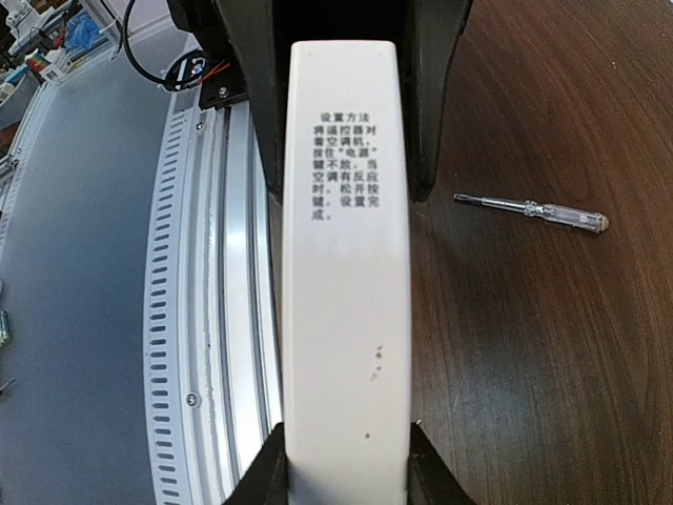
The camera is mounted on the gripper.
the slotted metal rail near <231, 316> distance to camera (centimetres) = 27.2
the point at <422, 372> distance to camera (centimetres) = 23.3
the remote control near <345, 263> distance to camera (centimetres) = 7.5
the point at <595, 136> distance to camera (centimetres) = 26.9
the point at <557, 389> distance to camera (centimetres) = 20.8
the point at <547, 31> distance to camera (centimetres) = 32.7
